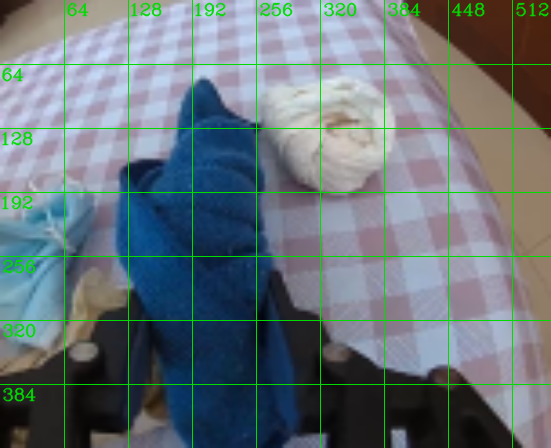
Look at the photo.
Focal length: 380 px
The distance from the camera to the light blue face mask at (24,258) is 0.124 metres.
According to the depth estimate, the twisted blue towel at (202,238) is 0.102 metres from the camera.
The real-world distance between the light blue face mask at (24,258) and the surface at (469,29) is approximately 1.064 metres.
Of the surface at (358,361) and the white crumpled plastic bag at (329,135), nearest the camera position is the surface at (358,361).
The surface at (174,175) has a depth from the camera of 0.108 metres.
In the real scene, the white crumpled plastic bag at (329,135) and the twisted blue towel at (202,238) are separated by 0.068 metres, point to point.
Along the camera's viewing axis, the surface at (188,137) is 0.122 metres out.
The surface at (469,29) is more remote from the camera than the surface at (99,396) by 0.741 metres.
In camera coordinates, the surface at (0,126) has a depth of 0.226 metres.
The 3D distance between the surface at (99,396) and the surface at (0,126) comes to 0.261 metres.
